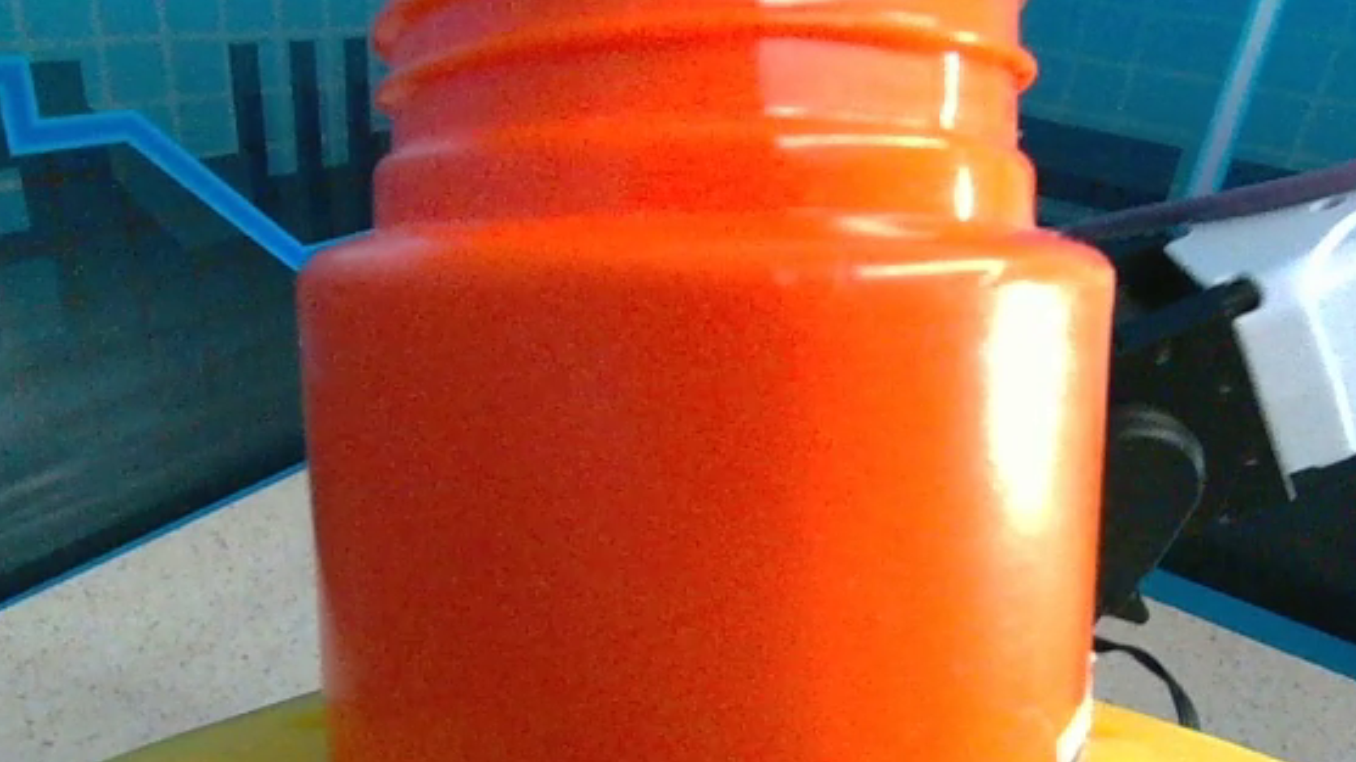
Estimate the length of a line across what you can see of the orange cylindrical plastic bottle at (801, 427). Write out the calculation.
Actual size ~ 4.7 cm
Opposite edges: (310, 427), (1101, 427)
Apparent size = 1101 - 310 = 791 px
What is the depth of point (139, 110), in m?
0.54
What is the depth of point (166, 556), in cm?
59.5
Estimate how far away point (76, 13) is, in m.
0.50
